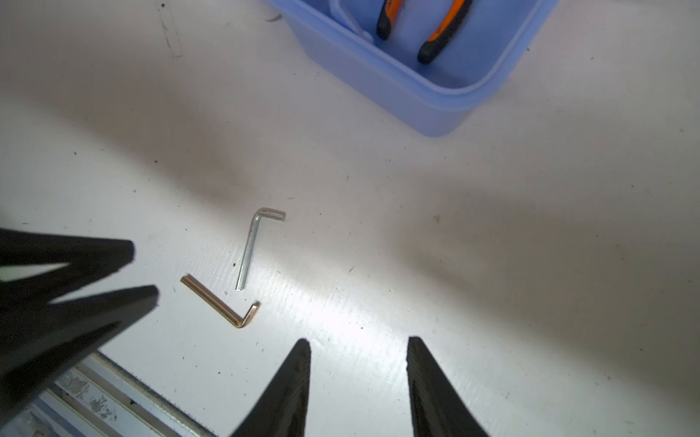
**Question:** Within 3 centimeters, is the end effector aimed at the hex key at (x=268, y=213)? Return a boolean.
**Answer:** False

**Question:** How far should the end effector advance along its axis to be level with the hex key at (x=268, y=213)?
**Answer:** 11.4 centimeters.

